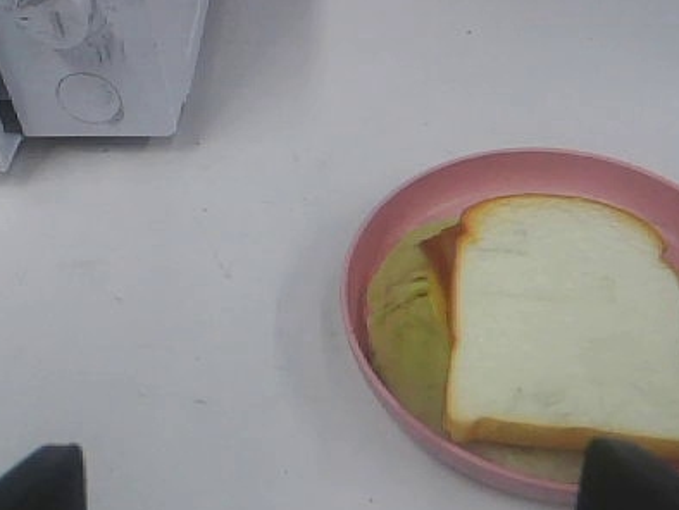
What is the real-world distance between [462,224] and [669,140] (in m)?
0.196

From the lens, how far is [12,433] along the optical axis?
1.329 feet

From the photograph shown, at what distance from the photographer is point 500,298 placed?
38.9cm

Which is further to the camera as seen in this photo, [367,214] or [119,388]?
[367,214]

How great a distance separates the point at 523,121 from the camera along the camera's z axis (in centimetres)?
55.3

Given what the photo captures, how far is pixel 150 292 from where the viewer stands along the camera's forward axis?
0.462m

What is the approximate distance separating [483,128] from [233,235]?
176 mm

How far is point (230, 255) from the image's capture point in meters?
0.479

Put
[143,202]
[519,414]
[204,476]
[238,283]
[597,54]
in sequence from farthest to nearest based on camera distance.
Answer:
[597,54] > [143,202] > [238,283] > [204,476] > [519,414]

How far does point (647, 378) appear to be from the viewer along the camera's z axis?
362 mm

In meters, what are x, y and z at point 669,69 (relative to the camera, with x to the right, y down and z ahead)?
(0.221, -0.124, 0.588)

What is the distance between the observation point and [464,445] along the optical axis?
14.53 inches

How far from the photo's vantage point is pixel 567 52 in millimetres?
602

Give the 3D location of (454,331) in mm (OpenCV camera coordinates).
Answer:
(51, 34, 379)

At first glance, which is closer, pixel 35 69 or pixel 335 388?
pixel 335 388

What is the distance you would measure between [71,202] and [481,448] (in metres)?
0.285

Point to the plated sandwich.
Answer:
[564, 333]

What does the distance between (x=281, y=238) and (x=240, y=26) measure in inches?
8.48
